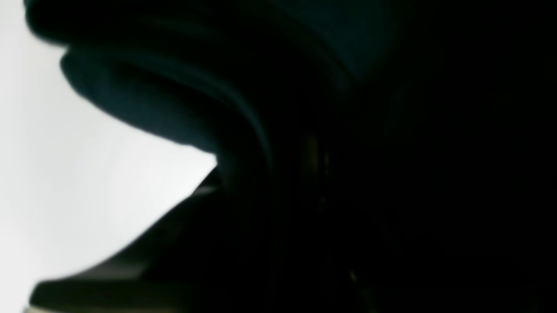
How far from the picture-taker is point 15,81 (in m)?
0.148

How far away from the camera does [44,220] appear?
16.3cm

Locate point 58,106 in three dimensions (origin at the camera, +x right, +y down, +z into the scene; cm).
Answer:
(-14.3, -3.4, 14.8)

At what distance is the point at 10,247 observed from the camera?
0.168m

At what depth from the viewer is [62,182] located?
0.157 m

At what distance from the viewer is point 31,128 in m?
0.152

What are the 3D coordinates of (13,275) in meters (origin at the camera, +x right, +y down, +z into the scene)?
(-0.201, 0.087, 0.171)

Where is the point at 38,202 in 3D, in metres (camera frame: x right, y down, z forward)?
(-0.170, 0.030, 0.161)

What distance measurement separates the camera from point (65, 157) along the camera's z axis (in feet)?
0.502

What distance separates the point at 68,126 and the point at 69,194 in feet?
0.152

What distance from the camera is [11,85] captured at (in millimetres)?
149

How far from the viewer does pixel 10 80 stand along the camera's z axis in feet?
0.486

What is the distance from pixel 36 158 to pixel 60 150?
0.069 feet

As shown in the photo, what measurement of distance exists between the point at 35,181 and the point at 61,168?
0.024 metres

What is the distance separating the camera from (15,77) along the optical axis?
0.148m
